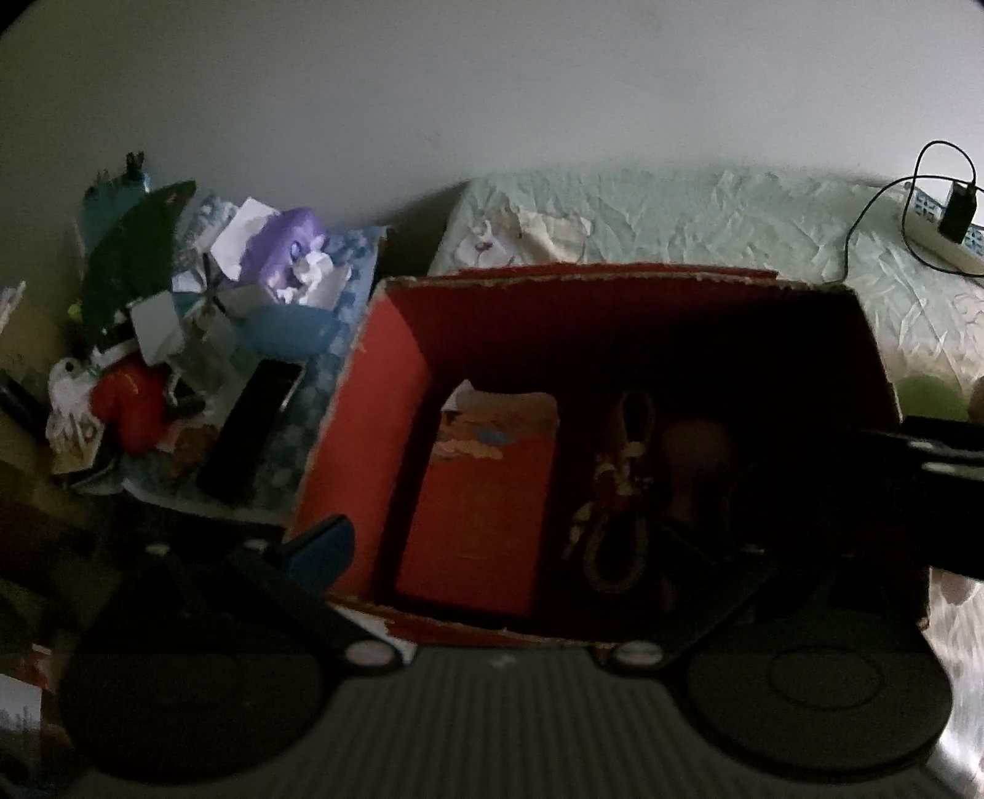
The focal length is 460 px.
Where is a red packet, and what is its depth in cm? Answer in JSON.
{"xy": [473, 544], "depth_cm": 25.6}
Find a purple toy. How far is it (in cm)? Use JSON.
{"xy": [292, 234], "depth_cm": 51.0}
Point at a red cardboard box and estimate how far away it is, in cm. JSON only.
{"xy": [756, 353], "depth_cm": 25.7}
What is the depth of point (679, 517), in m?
0.252
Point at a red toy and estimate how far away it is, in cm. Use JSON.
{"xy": [128, 395], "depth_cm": 42.6}
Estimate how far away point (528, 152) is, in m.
0.532
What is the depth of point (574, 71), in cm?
42.4
